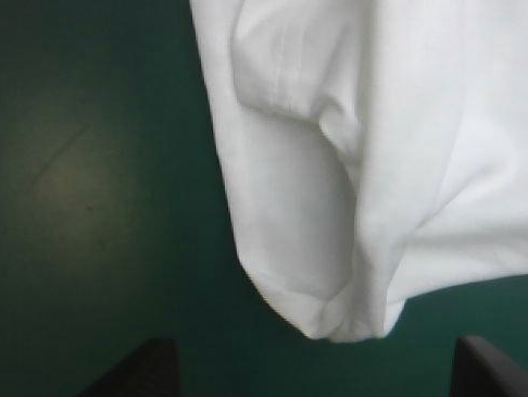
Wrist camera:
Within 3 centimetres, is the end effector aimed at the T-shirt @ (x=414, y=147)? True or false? false
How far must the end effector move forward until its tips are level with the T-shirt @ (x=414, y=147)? 5.7 centimetres.
